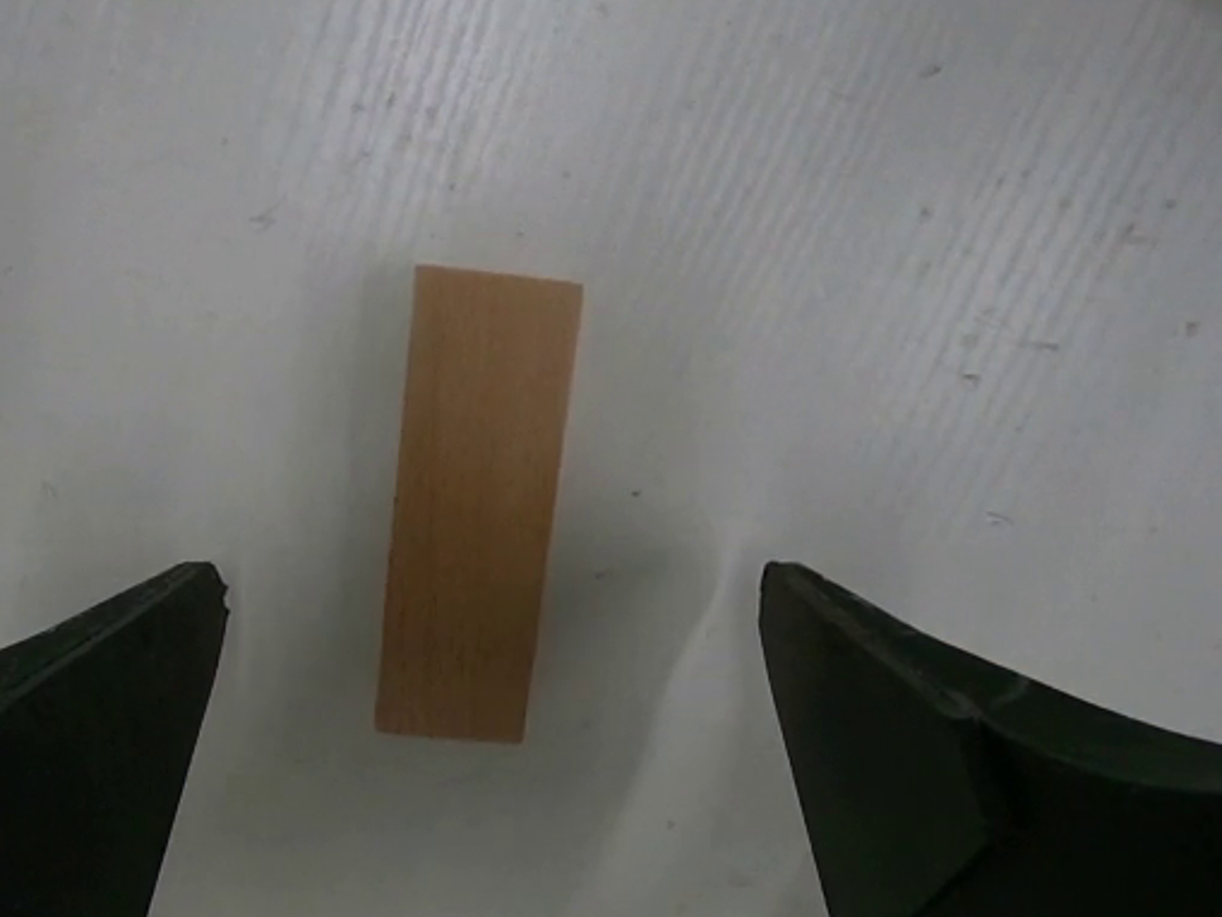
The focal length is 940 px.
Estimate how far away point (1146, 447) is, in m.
0.162
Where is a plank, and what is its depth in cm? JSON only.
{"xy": [495, 337], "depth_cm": 13.8}
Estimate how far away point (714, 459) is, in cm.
15.8
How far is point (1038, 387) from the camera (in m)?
0.158
